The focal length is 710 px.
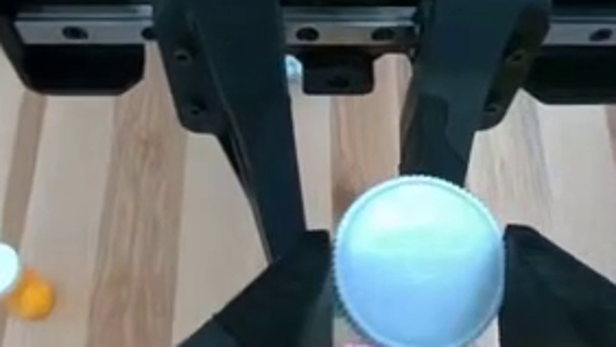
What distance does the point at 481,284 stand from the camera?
0.101 m

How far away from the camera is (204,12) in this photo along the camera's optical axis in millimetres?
157

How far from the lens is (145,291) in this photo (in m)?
0.400

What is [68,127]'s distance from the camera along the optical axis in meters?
0.442

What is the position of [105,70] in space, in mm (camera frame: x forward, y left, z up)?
(206, 58, 30)

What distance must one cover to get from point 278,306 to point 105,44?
0.142 m

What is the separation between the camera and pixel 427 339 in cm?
10.1

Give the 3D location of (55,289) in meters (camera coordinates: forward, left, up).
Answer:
(0.401, 0.139, -0.064)

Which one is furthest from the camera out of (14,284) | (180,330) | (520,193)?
(520,193)

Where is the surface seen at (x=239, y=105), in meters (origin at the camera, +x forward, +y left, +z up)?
(0.157, 0.015, 0.015)

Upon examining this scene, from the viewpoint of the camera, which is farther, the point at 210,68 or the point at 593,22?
the point at 593,22

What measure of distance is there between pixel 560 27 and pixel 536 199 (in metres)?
0.249

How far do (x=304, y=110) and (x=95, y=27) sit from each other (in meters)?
0.267

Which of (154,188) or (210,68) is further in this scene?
(154,188)

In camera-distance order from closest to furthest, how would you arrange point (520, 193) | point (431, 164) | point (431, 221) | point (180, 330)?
point (431, 221) → point (431, 164) → point (180, 330) → point (520, 193)

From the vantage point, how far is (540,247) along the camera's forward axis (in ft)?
0.322

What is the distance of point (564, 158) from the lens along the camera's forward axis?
0.428m

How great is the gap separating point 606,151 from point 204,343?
41.0cm

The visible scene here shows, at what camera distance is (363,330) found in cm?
10.2

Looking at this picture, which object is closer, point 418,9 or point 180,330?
point 418,9

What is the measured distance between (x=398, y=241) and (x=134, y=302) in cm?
31.9

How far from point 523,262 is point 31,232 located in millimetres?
374

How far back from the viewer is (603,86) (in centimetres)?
20.9
